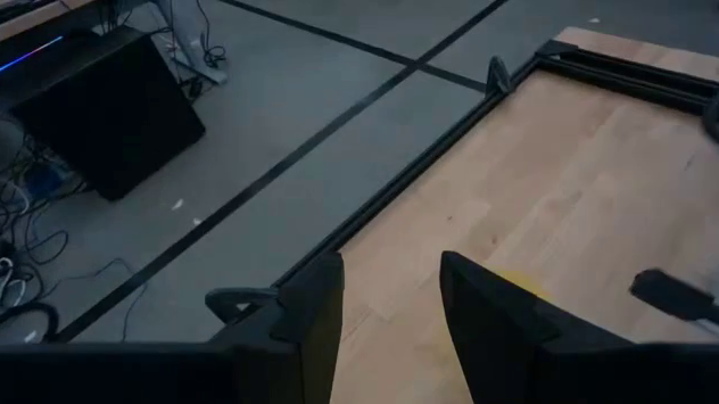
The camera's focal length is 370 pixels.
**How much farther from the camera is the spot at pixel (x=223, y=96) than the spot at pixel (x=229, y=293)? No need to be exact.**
1.8 m.

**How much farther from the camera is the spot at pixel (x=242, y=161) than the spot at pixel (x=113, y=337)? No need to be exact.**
0.5 m.

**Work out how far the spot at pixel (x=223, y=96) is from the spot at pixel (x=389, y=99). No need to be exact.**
It comes to 1.1 m.

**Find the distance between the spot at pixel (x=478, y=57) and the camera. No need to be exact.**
Around 2.1 m.

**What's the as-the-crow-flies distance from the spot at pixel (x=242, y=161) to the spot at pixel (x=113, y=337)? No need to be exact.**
Roughly 0.9 m.

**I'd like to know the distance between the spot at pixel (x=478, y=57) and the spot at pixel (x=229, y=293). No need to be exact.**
2.1 m or so.

